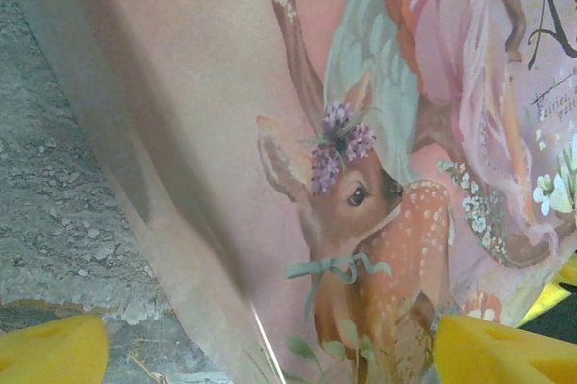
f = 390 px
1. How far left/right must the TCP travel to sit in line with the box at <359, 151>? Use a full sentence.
Seen from the wrist camera, the box at <359, 151> is offset from the fingertips by 1.7 centimeters to the right.
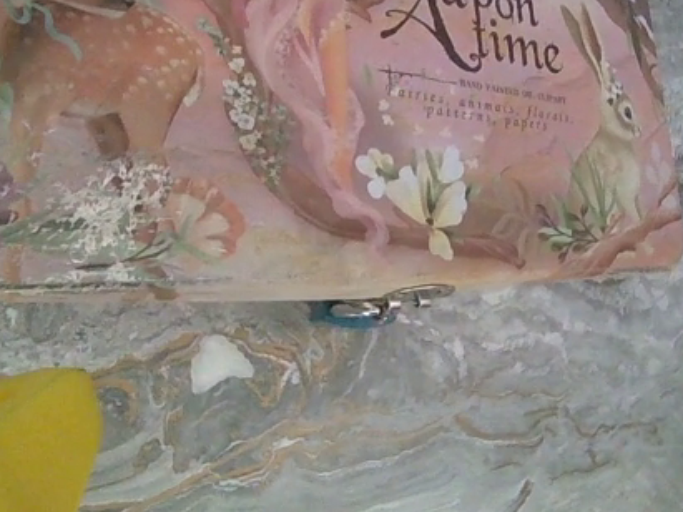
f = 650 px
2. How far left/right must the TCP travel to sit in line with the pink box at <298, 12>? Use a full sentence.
Seen from the wrist camera, the pink box at <298, 12> is offset from the fingertips by 3.0 centimeters to the left.
